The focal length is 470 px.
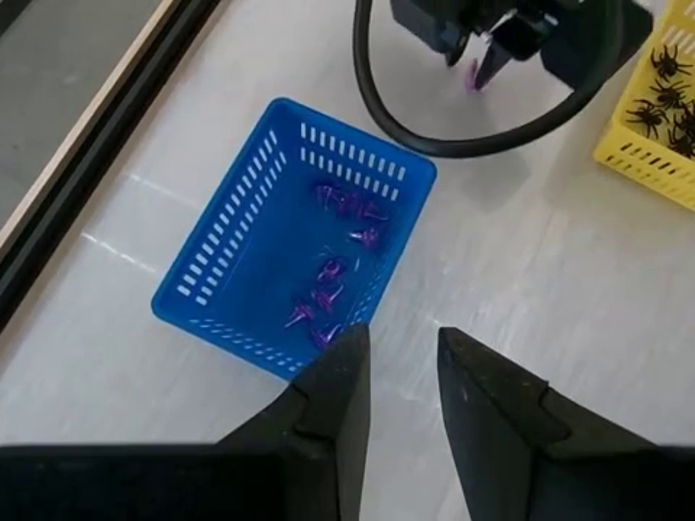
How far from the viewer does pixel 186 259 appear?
27.1 centimetres

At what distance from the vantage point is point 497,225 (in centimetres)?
33.5

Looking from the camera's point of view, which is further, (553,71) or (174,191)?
(174,191)

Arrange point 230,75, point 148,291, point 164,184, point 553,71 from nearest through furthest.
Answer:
1. point 553,71
2. point 148,291
3. point 164,184
4. point 230,75

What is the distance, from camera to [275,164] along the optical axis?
12.84 inches

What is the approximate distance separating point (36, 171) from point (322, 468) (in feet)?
4.959

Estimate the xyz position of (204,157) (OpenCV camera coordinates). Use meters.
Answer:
(-0.105, -0.076, 0.350)

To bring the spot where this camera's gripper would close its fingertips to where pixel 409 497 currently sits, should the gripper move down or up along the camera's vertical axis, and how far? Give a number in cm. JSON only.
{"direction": "down", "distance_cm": 12.7}

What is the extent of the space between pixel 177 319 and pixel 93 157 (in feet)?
0.502

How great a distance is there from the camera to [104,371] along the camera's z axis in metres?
0.308

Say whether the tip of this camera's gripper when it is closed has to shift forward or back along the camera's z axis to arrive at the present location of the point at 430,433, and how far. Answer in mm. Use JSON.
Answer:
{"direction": "forward", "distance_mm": 189}

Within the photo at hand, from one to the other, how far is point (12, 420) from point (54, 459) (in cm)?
33.7

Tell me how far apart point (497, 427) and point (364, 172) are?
261mm

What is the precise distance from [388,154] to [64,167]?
0.228 m

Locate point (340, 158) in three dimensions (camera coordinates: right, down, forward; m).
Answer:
(-0.004, -0.069, 0.317)

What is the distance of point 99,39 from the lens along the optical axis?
1401 millimetres

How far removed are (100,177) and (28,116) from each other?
1.264 meters

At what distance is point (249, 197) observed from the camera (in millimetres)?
309

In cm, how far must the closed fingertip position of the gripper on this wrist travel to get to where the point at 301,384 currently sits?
4.0

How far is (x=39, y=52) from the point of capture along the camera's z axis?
139.0cm

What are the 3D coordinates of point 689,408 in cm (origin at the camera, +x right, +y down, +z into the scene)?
(22.9, 9.9, 30.1)

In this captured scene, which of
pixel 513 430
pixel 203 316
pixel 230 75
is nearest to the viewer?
pixel 513 430

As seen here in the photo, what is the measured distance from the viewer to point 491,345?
0.313 metres

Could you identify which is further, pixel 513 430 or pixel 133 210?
pixel 133 210

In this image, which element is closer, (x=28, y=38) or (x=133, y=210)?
(x=133, y=210)

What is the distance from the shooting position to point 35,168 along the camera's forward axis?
128.5 cm

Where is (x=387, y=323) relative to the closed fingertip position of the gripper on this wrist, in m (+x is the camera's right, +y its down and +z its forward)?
(0.013, 0.022, 0.208)
